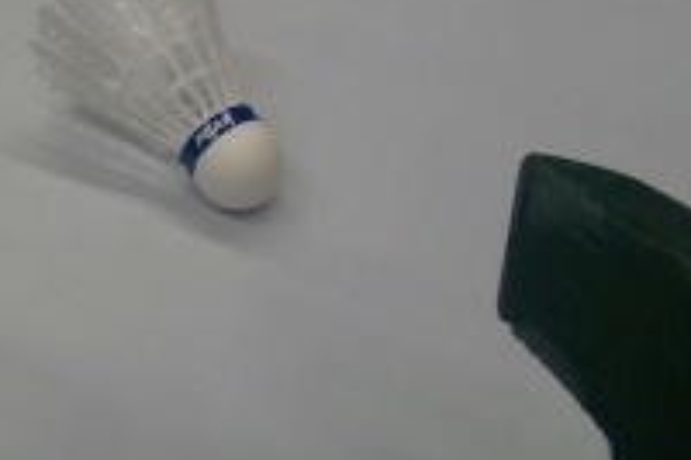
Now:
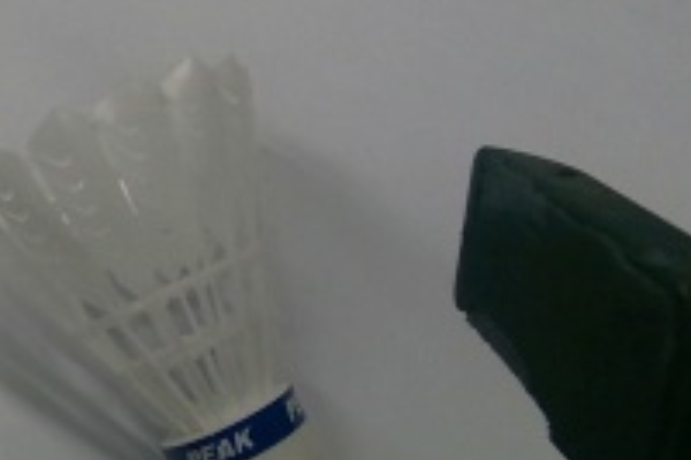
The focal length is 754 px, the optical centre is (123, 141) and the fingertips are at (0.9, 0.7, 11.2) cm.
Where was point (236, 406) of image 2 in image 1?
[216, 109]
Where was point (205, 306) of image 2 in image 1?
[189, 55]
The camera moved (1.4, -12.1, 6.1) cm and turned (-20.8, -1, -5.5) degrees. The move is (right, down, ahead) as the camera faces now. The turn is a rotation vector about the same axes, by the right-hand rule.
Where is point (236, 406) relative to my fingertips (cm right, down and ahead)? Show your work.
In image 1: (216, 109)
Lens distortion: small
Corrected for the turn = (216, 109) rotated by (20.8, 1, 5.5) degrees = (255, -172)
Shift in y = -172 - 406 = -578 px
Pixels from centre = -172 - 141 = -313 px
Depth = (focal length * move down - pixels from centre * move ahead) / shift = (754 * (-12.1) - (-313) * 6.1) / (-578) = (-9123.4 - (-1909.3)) / (-578) = -7214.1 / (-578) = 12.5 cm
Right of the camera = (x - centre x) * depth / focal length = (236 - 123) * 12.5 / 754 = 1.9 cm
Down from the camera = (y - centre y) * depth / focal length = (406 - 141) * 12.5 / 754 = 4.4 cm
From the fingertips = (right, down, depth) - fingertips = (1.9, 4.4, 12.5) - (0.9, 0.7, 11.2) = (1.0, 3.7, 1.3) cm
Between the fingers? no
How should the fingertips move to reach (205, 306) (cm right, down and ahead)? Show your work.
In image 1: (189, 55)
Lens distortion: small
Corrected for the turn = (189, 55) rotated by (20.8, 1, 5.5) degrees = (234, -240)
Shift in y = -240 - 306 = -546 px
Pixels from centre = -240 - 141 = -381 px
Depth = (focal length * move down - pixels from centre * move ahead) / shift = (754 * (-12.1) - (-381) * 6.1) / (-546) = (-9123.4 - (-2324.1)) / (-546) = -6799.3 / (-546) = 12.5 cm
Right of the camera = (x - centre x) * depth / focal length = (205 - 123) * 12.5 / 754 = 1.4 cm
Down from the camera = (y - centre y) * depth / focal length = (306 - 141) * 12.5 / 754 = 2.7 cm
From the fingertips = (right, down, depth) - fingertips = (1.4, 2.7, 12.5) - (0.9, 0.7, 11.2) = (0.5, 2.0, 1.3) cm
Between the fingers? no
